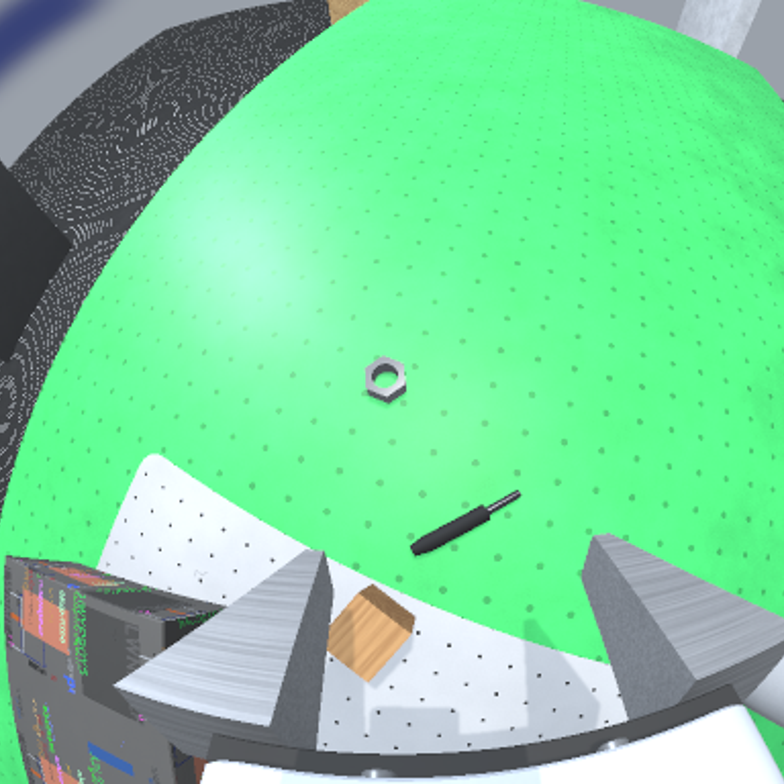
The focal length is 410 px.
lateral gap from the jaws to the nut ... 2.8cm to the left.
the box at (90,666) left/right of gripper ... Left.
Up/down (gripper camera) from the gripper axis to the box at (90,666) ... Down.
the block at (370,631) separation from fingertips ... 6.4cm.
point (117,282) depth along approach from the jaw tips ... 19.2cm.
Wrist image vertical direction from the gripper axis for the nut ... Up.
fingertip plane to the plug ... 7.0cm.
